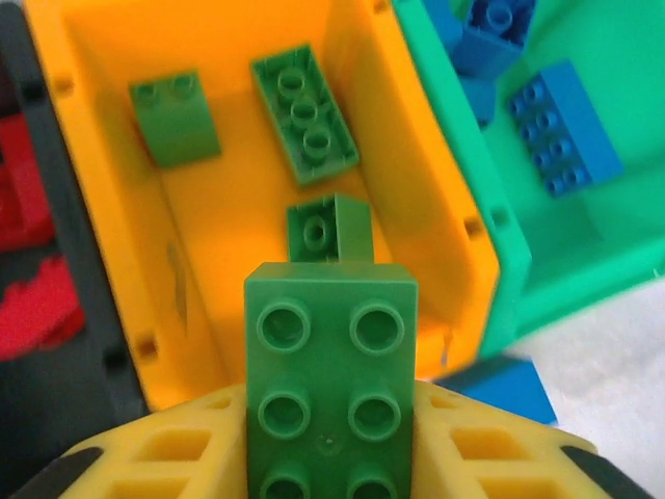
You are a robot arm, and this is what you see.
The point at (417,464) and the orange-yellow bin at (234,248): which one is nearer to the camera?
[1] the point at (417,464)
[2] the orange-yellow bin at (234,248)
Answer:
1
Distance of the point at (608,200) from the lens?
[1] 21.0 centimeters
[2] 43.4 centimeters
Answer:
1
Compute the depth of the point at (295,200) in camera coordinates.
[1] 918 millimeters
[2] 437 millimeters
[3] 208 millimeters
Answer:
3
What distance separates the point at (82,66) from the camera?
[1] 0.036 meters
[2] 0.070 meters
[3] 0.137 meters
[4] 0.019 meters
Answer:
3
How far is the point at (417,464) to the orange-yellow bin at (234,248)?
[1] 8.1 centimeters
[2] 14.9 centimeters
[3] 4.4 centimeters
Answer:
2
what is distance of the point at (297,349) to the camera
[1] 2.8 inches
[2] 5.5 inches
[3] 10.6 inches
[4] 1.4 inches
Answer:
1
